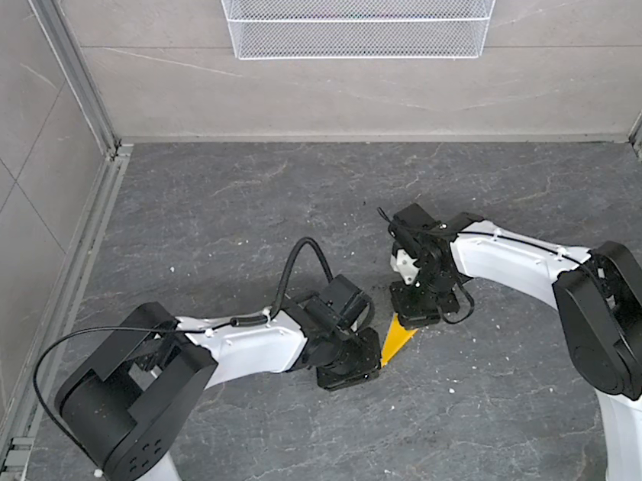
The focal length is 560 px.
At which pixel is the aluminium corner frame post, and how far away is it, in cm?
(117, 153), 124.9 cm
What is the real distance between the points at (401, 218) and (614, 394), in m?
0.366
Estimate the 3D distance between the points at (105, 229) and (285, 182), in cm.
36.4
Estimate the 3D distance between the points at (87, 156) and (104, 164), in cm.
7.6
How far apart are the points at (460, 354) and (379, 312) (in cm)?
15.2
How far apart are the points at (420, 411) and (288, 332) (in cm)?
34.1
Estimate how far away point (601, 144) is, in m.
1.250
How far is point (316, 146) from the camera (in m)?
1.227
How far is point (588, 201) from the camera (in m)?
1.133
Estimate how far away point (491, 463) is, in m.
0.815
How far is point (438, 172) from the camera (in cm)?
118.1
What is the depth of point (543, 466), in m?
0.811
